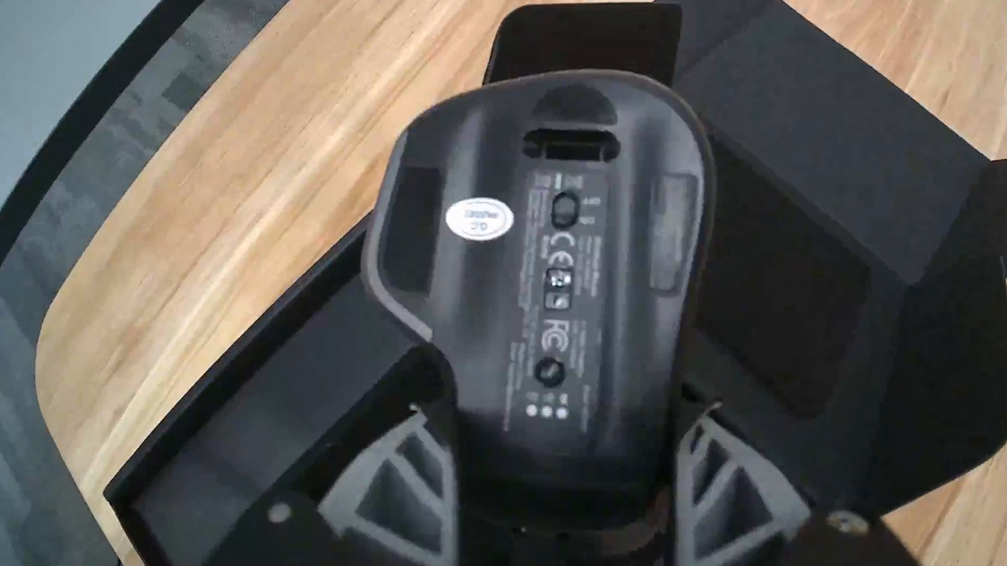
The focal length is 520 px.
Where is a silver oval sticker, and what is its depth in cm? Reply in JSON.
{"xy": [476, 218], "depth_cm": 11.5}
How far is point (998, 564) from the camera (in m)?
0.29
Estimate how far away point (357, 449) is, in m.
0.20
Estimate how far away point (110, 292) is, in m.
0.38
